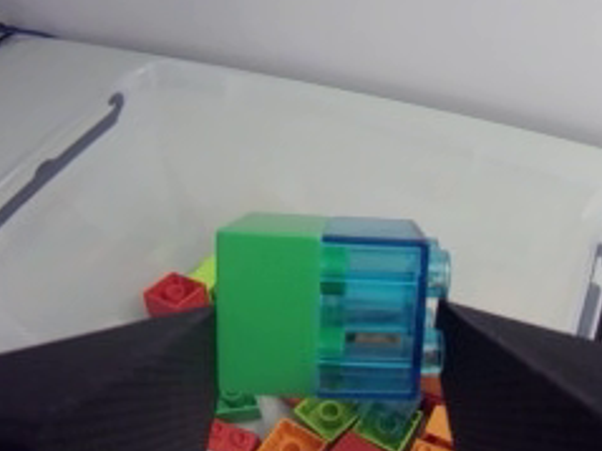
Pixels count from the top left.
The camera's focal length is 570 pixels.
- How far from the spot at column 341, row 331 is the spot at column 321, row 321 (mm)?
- About 5 mm apart.
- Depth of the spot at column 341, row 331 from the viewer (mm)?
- I'd estimate 121 mm.
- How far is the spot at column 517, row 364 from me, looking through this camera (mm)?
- It's about 81 mm away.
